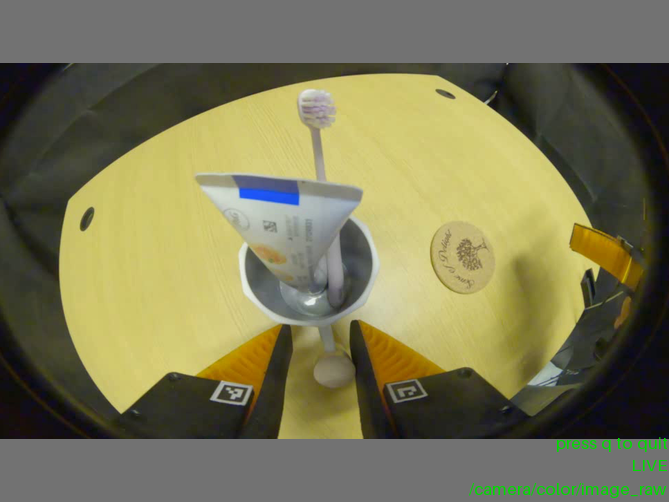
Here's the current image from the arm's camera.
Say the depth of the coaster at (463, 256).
8.8 inches

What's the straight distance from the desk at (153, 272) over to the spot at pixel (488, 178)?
19.3 inches

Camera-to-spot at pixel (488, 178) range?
10.6 inches

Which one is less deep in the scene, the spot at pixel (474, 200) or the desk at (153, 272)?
The desk at (153, 272)

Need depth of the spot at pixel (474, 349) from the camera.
7.5 inches

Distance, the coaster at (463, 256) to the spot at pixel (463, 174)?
5.6 inches

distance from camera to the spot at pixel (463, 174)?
10.5 inches

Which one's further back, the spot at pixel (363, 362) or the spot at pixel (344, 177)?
The spot at pixel (344, 177)

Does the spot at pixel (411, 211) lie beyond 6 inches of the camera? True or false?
True

